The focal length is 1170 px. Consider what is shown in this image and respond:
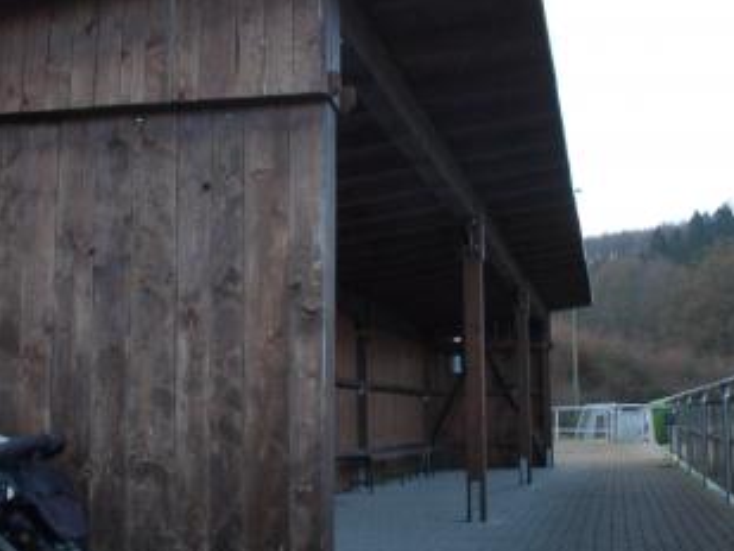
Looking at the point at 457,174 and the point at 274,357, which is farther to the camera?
the point at 457,174

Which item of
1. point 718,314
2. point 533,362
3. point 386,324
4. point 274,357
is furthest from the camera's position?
point 718,314

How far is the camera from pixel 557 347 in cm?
5351

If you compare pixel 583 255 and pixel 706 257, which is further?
pixel 706 257

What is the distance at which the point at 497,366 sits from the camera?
70.7 feet

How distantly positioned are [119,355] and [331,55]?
5.69 feet

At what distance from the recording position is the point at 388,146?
9.17 metres

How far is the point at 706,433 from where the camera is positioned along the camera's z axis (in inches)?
611

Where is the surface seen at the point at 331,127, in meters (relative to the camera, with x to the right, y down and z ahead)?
(-0.17, -0.71, 5.53)

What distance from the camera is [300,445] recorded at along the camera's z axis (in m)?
5.25

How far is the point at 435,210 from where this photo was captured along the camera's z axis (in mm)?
12075

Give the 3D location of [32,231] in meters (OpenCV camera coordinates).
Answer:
(-1.65, -0.22, 5.76)

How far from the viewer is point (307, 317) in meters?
5.31

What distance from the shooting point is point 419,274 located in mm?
16356

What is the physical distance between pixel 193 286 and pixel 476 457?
6.27 metres

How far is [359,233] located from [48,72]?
721cm

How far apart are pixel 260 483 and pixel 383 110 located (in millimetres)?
3043

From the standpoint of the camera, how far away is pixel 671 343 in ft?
189

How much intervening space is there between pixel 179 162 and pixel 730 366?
49798 mm

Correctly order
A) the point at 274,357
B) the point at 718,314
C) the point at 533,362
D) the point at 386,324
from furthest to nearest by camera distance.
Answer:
the point at 718,314 → the point at 533,362 → the point at 386,324 → the point at 274,357

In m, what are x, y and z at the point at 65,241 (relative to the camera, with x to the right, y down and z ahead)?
(-1.47, -0.17, 5.70)

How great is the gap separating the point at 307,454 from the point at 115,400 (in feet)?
3.24

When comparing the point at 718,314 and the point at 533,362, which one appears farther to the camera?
the point at 718,314
